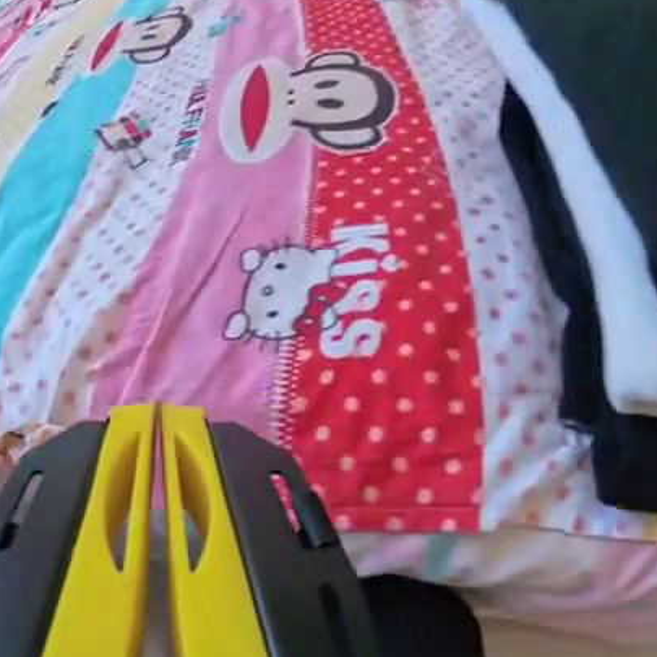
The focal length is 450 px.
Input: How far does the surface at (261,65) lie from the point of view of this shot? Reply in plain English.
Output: The camera is separated from the surface at (261,65) by 44.8 cm.
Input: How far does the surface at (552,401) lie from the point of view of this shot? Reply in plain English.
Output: The camera is separated from the surface at (552,401) by 23.9 cm.
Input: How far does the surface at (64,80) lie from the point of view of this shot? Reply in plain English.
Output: The camera is separated from the surface at (64,80) by 49.4 cm.
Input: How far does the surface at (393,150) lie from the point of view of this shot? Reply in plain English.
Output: The camera is separated from the surface at (393,150) by 34.7 cm.
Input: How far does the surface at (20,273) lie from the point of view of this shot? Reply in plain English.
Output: The camera is separated from the surface at (20,273) by 28.4 cm.
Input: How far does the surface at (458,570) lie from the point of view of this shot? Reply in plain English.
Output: The camera is separated from the surface at (458,570) by 21.2 cm.
